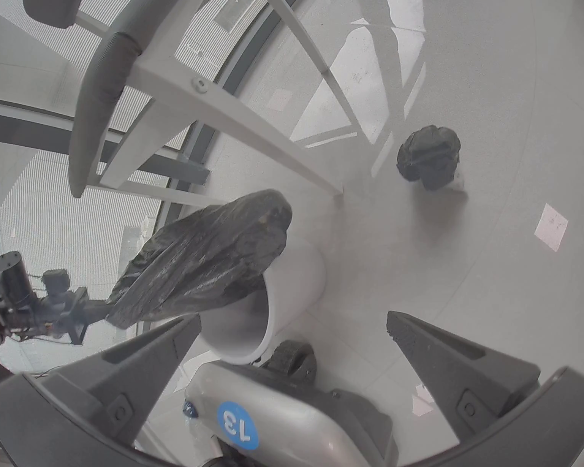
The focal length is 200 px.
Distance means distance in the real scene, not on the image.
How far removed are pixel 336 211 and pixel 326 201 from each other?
0.033 metres

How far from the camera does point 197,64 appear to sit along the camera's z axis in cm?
52.1

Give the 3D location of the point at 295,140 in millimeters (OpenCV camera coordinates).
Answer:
(9, -248, 493)

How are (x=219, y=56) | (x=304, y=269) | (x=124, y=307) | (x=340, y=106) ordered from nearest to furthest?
(x=124, y=307) < (x=304, y=269) < (x=340, y=106) < (x=219, y=56)

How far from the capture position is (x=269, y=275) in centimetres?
24.6

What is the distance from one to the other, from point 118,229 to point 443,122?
3.840ft

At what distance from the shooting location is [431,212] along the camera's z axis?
33.9 cm

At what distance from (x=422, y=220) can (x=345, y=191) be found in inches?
6.96

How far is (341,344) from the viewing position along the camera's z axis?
43.0 cm

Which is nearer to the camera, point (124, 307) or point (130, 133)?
point (130, 133)

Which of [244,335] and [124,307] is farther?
[244,335]

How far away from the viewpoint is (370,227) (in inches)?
15.92

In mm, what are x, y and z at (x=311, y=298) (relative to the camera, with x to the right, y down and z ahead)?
(39, 129, 384)

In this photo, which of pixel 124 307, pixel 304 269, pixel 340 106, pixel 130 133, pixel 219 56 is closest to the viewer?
pixel 130 133

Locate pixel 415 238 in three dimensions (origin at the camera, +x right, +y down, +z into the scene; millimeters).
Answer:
(248, 12, 356)

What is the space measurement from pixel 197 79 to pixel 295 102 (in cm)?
46.4

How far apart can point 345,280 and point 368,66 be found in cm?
54.1

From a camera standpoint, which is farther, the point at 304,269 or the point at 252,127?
the point at 304,269

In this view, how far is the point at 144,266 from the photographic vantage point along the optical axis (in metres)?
0.236

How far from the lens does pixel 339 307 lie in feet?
1.433

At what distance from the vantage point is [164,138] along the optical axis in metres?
0.162

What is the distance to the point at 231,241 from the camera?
0.231 meters

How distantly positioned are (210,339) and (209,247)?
201 mm
